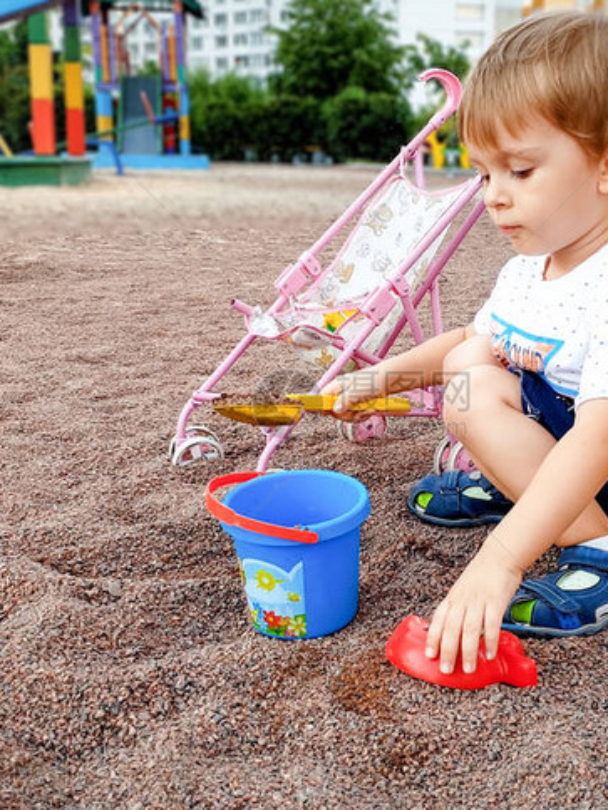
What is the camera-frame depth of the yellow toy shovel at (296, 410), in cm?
178.9
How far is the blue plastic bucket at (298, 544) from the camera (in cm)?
148.3
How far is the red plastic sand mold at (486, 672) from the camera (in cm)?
137.7
